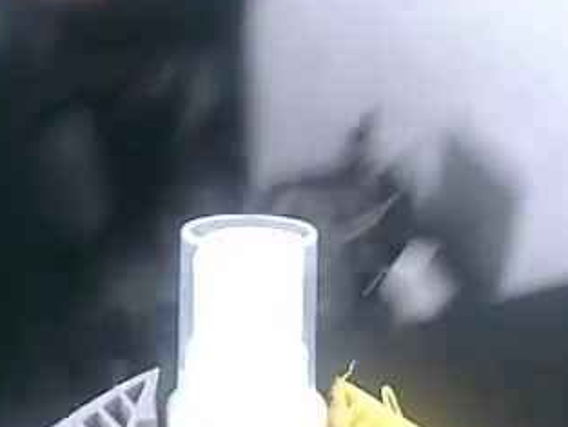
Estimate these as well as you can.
Let me know whether point 342,204 is farther from the camera than 0.7 m. -> Yes.
Let me know whether point 358,197 is farther from the camera than 1 m. -> Yes.
Let me know whether point 400,373 is farther from the camera than 0.3 m. -> Yes.
Let me know whether point 438,235 is farther from the camera than 3 m. -> No.
Let me know whether point 532,69 is farther from the camera than 1.7 m. -> No.
Let me know whether point 305,126 is farther from the camera than 0.83 m. -> Yes.
Please report the distance between the lens and point 516,228. Tell me briefly. -> Around 1.2 m.
Can you estimate how far point 532,69 is from point 305,126? Tell me briefly. -> 0.7 m
